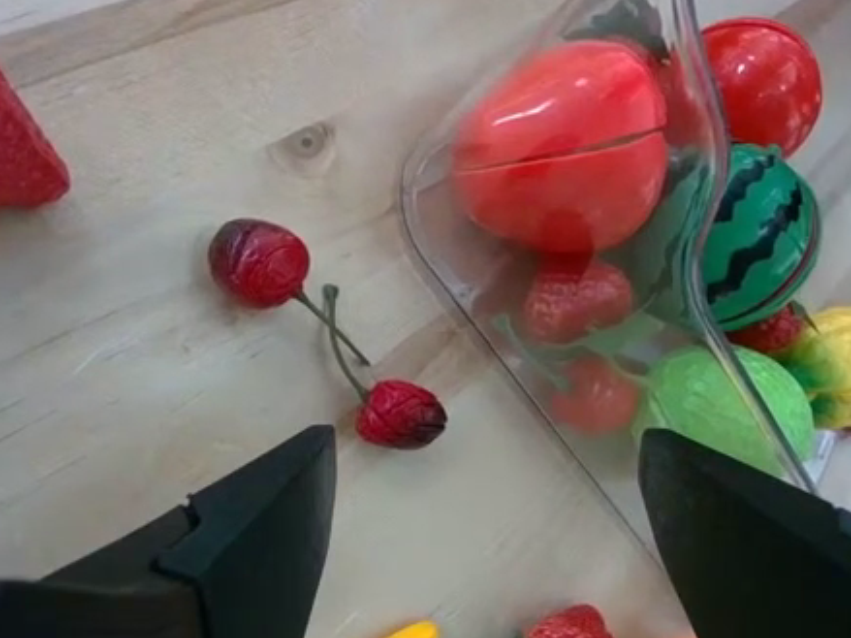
The big red fruit at 563,146 doesn't move, so does the yellow lemon have to travel farther from the camera or closer to the camera to get to it?
=> Closer.
With the lime green fruit at 720,408 as the fixed target, is the big red fruit at 563,146 moved down or up in the image?
=> Down.
From the camera's view, to reach the lime green fruit at 720,408, which way must the yellow lemon travel horizontally?
=> Left.
